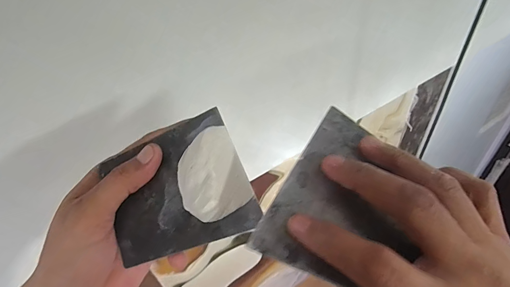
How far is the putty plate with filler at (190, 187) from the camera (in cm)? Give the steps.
Opposite edges: (113, 226), (245, 171)
True size ≈ 10.0 cm
Size in the image = √((245 − 113)² + (226 − 171)²) = 143 px
Focal length ≈ 320 px
Depth = focal length × true size / size in the image = 320 × 10.0 / 143 = 22.4 cm
